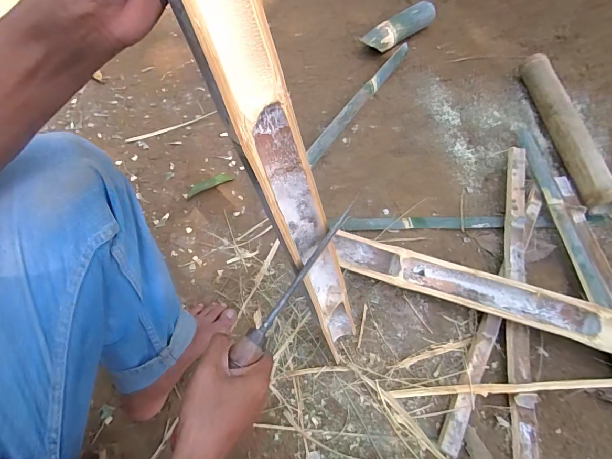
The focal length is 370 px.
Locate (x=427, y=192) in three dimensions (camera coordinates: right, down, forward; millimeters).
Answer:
(289, -89, 896)

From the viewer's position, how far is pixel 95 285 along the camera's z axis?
14.32 inches

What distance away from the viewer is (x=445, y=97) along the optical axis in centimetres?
108.6

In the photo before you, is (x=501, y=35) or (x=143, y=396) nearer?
(x=143, y=396)

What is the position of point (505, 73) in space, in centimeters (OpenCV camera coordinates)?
(59.2, -46.4, 113.7)

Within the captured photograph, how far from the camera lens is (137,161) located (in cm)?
88.7

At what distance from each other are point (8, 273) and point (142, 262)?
16.3cm

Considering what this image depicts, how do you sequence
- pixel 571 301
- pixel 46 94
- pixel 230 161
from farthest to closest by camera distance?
pixel 230 161, pixel 571 301, pixel 46 94

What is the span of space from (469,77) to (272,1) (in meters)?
0.734

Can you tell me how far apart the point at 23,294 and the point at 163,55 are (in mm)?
1040

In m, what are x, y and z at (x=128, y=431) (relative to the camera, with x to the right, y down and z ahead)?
(-0.295, 0.335, 0.584)

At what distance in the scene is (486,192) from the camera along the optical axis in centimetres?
91.4

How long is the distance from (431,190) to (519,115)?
0.393 meters

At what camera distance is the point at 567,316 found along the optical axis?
2.302 ft

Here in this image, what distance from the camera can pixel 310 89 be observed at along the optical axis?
107.0cm

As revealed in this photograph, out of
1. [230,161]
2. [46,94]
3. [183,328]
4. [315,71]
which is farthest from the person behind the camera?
[315,71]

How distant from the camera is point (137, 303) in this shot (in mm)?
454

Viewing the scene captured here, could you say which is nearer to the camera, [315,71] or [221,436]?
[221,436]

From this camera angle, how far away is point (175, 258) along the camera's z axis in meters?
0.763

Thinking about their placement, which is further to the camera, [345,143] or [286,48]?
[286,48]

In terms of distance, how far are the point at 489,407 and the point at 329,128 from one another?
0.684m

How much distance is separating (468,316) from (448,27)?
99.4 cm

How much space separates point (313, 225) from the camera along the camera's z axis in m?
0.455
